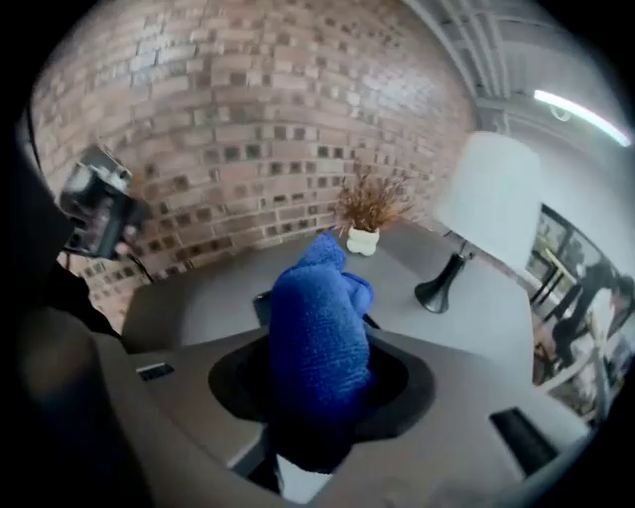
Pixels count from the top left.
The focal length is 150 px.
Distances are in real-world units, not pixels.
- Pixel (x=201, y=262) to pixel (x=436, y=141), how far?
- around 168.7 centimetres
- How far is pixel (x=238, y=171) from me, looking through this camera?
- around 41.5 centimetres
- Pixel (x=201, y=262) and pixel (x=375, y=281): which one is nearer to the camera?
- pixel (x=375, y=281)
- Estimate the camera's range to pixel (x=356, y=229).
- around 43.3 centimetres
- Could you estimate how far pixel (x=419, y=143) is from the camera?
- around 75.3 centimetres
